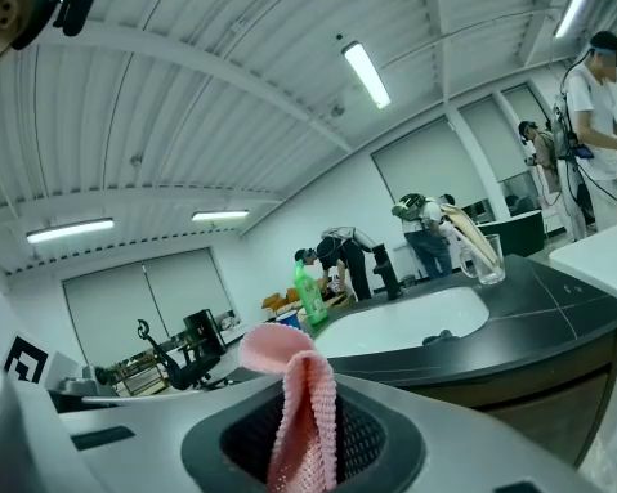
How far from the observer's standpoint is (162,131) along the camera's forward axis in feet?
5.57

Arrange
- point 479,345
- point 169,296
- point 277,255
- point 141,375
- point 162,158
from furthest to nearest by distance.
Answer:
point 277,255 > point 169,296 > point 141,375 > point 162,158 > point 479,345

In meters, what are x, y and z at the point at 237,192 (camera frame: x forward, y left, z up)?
(3.579, 1.329, 1.048)

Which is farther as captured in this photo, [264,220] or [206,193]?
[264,220]

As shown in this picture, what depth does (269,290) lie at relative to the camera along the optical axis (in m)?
5.20

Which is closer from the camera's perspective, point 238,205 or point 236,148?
point 236,148

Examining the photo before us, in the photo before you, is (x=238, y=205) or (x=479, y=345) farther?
(x=238, y=205)

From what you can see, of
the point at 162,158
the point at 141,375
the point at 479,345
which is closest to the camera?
the point at 479,345

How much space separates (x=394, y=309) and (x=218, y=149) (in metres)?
2.83

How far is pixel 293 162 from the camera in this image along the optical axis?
11.694 feet

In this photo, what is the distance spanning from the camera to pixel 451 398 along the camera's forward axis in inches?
6.74

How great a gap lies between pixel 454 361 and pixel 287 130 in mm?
3132

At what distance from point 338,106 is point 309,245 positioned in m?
2.87

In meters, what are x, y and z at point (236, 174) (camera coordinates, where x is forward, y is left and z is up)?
(3.136, 1.194, 1.232)

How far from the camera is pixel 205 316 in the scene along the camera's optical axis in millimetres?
3502

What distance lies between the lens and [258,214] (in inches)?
194.93

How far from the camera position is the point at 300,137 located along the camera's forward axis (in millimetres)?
2934

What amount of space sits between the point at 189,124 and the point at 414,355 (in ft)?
8.62

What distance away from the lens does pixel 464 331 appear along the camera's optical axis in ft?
0.82

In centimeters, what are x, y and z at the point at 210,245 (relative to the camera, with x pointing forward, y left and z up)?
(467.5, 248.5, 8.2)

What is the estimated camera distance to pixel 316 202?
13.936ft

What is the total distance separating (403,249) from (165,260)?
4825mm

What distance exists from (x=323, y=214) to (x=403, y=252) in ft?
6.06
